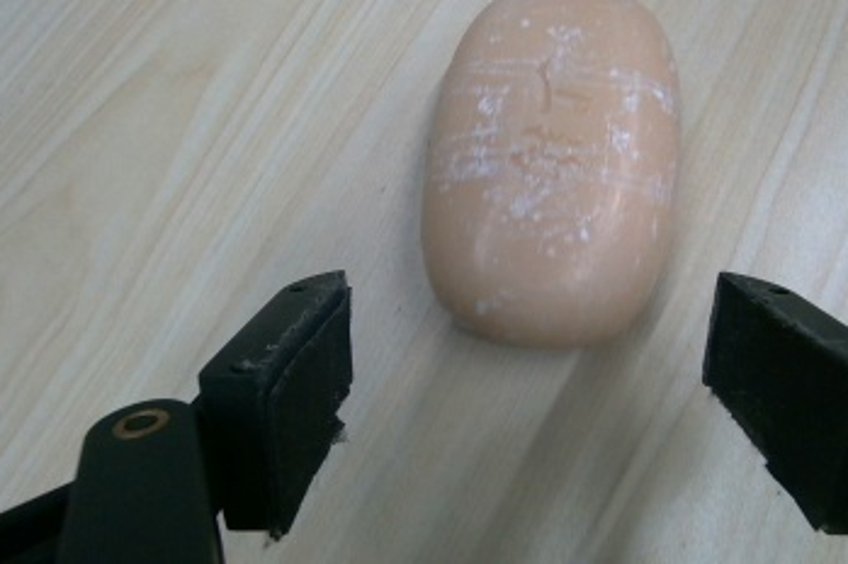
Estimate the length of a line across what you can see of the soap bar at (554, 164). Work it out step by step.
Physical span ≈ 5.5 cm
Edge pixels: (428, 149), (672, 179)
Span in the image = √((672 - 428)² + (179 - 149)²) = 246 px
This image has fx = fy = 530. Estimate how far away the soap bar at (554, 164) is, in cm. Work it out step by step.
Depth = focal length × physical span / span in the image = 530 × 5.5 / 246 = 11.8 cm
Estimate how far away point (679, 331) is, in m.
0.130
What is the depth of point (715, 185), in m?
0.138
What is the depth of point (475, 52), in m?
0.124
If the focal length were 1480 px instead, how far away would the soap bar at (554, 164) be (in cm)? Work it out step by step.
Depth = focal length × physical span / span in the image = 1480 × 5.5 / 246 = 33.1 cm
